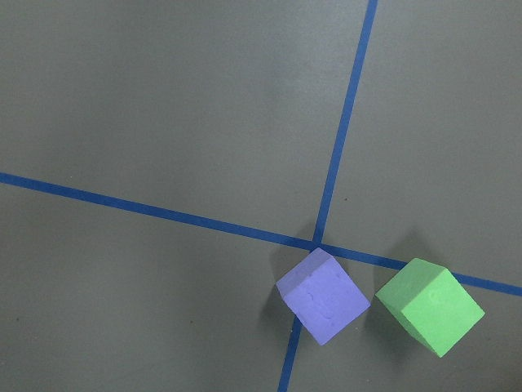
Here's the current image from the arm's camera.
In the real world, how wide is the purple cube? 0.060 m
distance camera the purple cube 0.343 m
